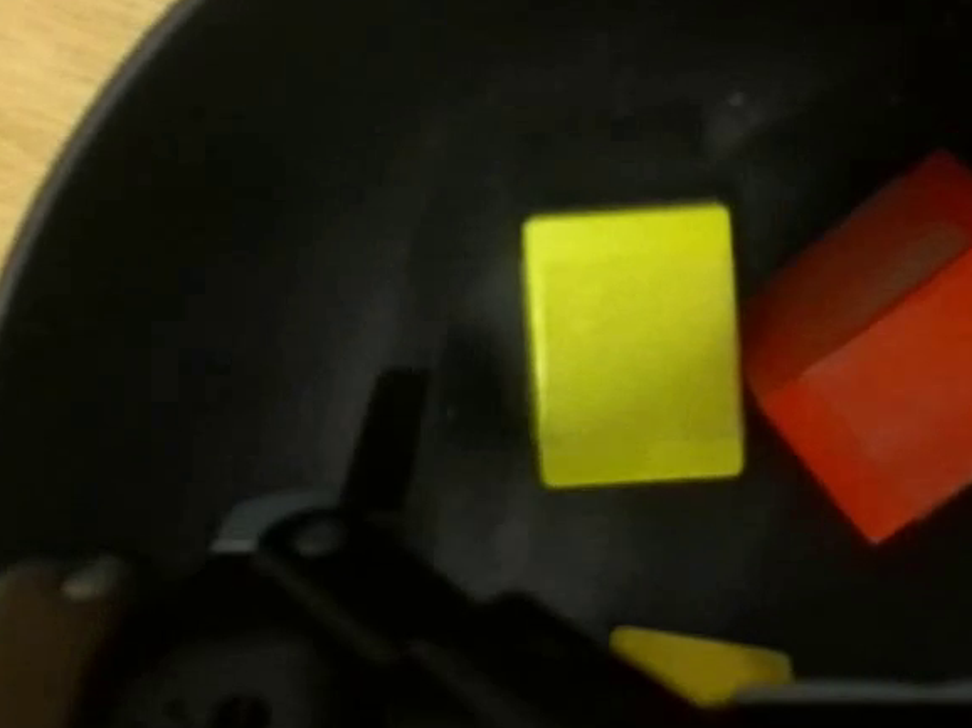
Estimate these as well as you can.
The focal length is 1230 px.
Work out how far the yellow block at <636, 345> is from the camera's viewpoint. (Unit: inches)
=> It's roughly 6.4 inches from the lens.
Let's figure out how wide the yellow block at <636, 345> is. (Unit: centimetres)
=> About 2.8 centimetres across.
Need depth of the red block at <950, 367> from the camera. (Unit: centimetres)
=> Maybe 15.1 centimetres.
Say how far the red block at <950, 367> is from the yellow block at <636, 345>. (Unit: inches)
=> 1.6 inches
